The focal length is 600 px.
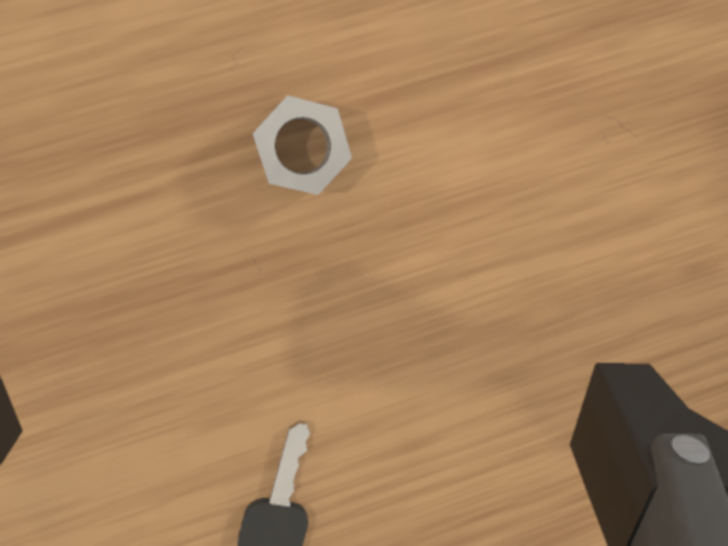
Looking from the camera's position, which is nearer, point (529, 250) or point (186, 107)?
point (186, 107)

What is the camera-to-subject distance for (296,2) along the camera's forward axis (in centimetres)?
17.9

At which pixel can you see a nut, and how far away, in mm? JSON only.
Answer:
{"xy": [334, 145], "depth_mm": 176}

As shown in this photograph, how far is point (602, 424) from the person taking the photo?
9.3cm

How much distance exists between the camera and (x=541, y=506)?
0.229m

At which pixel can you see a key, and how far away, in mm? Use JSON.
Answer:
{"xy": [277, 509], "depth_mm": 208}

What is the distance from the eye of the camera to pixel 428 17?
186 mm

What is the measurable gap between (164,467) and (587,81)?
19.2cm

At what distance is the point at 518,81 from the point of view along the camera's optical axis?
19.5 cm

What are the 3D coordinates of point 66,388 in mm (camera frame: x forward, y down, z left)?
(191, 37, 95)

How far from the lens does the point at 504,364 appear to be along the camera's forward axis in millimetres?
215

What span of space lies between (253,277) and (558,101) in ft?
0.381

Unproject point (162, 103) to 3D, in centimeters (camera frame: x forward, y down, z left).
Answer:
(17.9, -5.1, 6.0)

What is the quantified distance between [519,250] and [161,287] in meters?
0.120

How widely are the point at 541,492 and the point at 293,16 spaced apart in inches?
7.50

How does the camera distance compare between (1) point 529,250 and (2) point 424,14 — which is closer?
(2) point 424,14

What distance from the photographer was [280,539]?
0.210 meters

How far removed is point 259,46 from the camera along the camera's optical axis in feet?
0.590
